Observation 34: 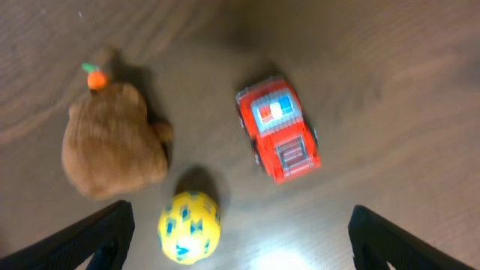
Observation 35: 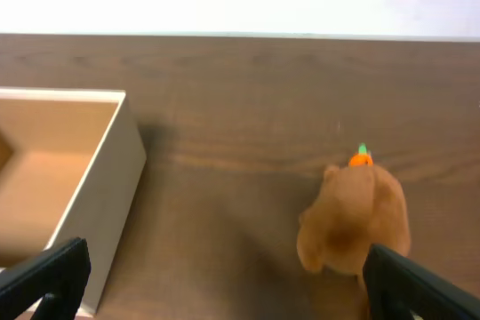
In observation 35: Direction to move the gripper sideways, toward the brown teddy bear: right.
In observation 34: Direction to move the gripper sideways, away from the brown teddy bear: right.
